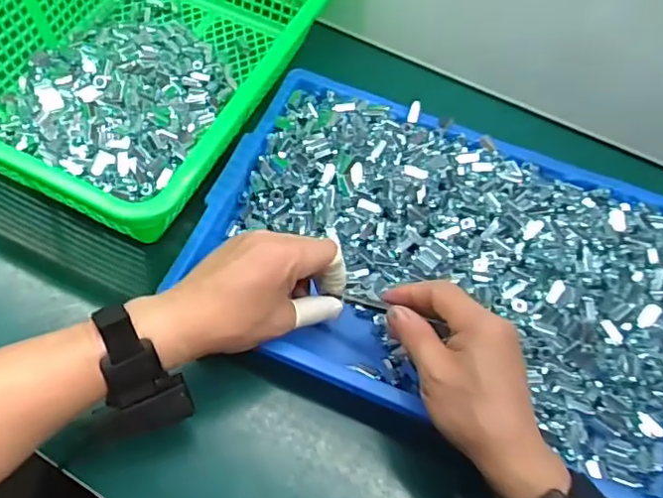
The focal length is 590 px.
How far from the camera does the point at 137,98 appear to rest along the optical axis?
56.5 cm

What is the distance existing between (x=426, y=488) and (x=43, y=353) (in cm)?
28.8

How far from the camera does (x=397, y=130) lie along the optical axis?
0.56m

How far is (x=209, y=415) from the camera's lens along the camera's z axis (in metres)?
0.46

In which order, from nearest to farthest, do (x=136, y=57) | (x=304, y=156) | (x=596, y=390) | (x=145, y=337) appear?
(x=145, y=337) < (x=596, y=390) < (x=304, y=156) < (x=136, y=57)

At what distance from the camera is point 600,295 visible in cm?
52.3

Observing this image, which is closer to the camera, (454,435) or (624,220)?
(454,435)

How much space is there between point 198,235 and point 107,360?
0.16 m

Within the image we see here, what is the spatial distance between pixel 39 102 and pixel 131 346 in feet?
1.11

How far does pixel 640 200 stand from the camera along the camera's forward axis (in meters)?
0.58

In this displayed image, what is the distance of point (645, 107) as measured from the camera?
765 mm

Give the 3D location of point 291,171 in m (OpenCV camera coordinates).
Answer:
(-0.039, -0.072, 0.546)

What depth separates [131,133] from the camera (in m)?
0.53

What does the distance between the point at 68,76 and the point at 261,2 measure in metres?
0.23

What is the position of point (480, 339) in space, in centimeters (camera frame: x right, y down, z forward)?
(9.5, 5.9, 39.6)

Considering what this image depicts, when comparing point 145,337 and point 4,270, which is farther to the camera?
point 4,270

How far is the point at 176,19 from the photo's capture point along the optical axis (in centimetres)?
66.5

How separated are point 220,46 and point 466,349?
45.1cm

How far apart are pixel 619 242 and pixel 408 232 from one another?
0.591 ft

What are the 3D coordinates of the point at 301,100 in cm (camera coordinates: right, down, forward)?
(-3.1, -14.7, 58.3)

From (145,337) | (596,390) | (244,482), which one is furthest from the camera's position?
(596,390)

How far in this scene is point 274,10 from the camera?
2.211ft
